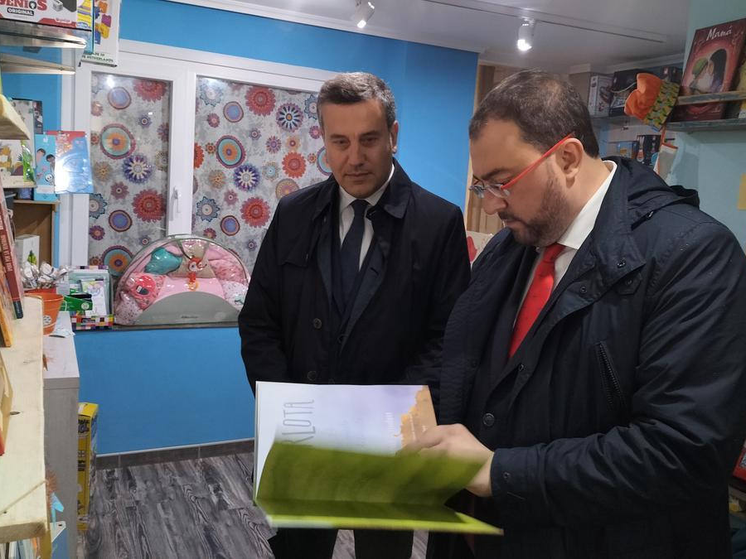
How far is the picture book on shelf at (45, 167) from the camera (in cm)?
363.9
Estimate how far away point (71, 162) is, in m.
3.69
